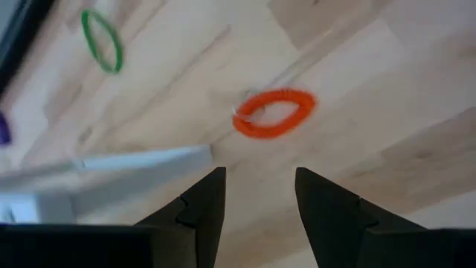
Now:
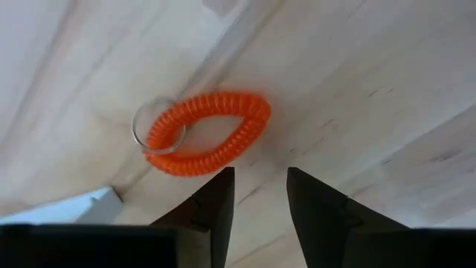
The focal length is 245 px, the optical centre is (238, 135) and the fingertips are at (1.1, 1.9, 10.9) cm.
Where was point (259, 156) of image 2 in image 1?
[302, 133]
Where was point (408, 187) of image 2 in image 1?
[400, 175]
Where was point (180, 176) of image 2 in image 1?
[252, 137]
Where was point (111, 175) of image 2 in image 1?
[209, 131]
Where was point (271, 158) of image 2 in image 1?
[309, 136]
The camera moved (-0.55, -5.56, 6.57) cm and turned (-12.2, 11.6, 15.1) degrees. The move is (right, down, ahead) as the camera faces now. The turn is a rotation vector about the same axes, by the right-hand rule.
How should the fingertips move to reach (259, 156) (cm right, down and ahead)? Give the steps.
In image 1: (302, 133)
Lens distortion: small
With the camera's turn undone = (302, 133) rotated by (12.2, -11.6, -15.1) degrees = (243, 71)
Parallax in y = 71 - 156 = -85 px
Pixels from centre = 71 - 135 = -64 px
Depth = (focal length * move down - pixels from centre * move ahead) / parallax = (245 * (-5.56) - (-64) * 6.57) / (-85) = (-1362.2 - (-420.48)) / (-85) = -941.72 / (-85) = 11.1 cm
Right of the camera = (x - centre x) * depth / focal length = (259 - 238) * 11.1 / 245 = 1.0 cm
Down from the camera = (y - centre y) * depth / focal length = (156 - 135) * 11.1 / 245 = 1.0 cm
From the fingertips = (right, down, depth) - fingertips = (1.0, 1.0, 11.1) - (1.1, 1.9, 10.9) = (-0.1, -0.9, 0.2) cm
Is that point where the fingertips would close? yes
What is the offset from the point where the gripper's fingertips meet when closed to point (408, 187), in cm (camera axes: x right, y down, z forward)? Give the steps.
In image 1: (400, 175)
Lens distortion: small
With the camera's turn undone = (400, 175) rotated by (12.2, -11.6, -15.1) degrees = (335, 88)
Parallax in y = 88 - 187 = -99 px
Pixels from centre = 88 - 135 = -47 px
Depth = (focal length * move down - pixels from centre * move ahead) / parallax = (245 * (-5.56) - (-47) * 6.57) / (-99) = (-1362.2 - (-308.79)) / (-99) = -1053.41 / (-99) = 10.6 cm
Right of the camera ≈ 7.5 cm
Down from the camera ≈ 2.3 cm
From the fingertips = (right, down, depth) - fingertips = (7.5, 2.3, 10.6) - (1.1, 1.9, 10.9) = (6.4, 0.4, -0.3) cm
Is that point where the fingertips would close? no
